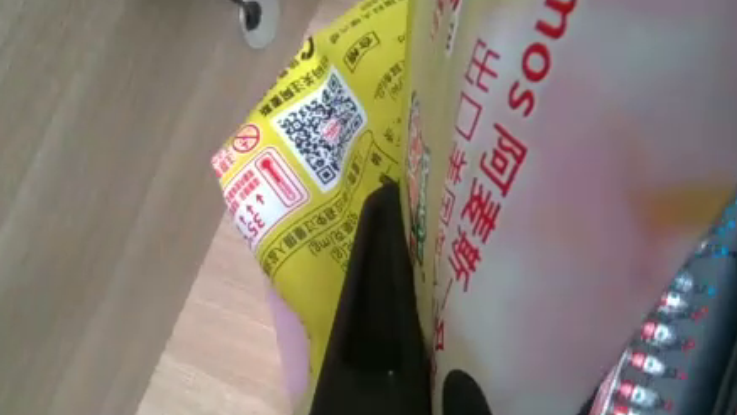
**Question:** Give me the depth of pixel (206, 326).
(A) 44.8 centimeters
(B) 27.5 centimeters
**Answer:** (A) 44.8 centimeters

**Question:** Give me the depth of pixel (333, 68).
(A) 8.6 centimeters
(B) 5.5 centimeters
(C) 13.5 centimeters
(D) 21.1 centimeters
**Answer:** (C) 13.5 centimeters

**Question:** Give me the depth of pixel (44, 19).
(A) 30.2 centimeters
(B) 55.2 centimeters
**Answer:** (A) 30.2 centimeters

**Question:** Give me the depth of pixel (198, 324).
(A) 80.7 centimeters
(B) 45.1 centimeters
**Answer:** (B) 45.1 centimeters

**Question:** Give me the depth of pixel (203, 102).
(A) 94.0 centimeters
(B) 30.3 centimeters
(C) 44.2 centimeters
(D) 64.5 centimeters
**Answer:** (C) 44.2 centimeters

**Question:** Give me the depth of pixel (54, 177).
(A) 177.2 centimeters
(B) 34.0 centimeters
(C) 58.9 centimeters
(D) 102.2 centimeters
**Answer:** (B) 34.0 centimeters

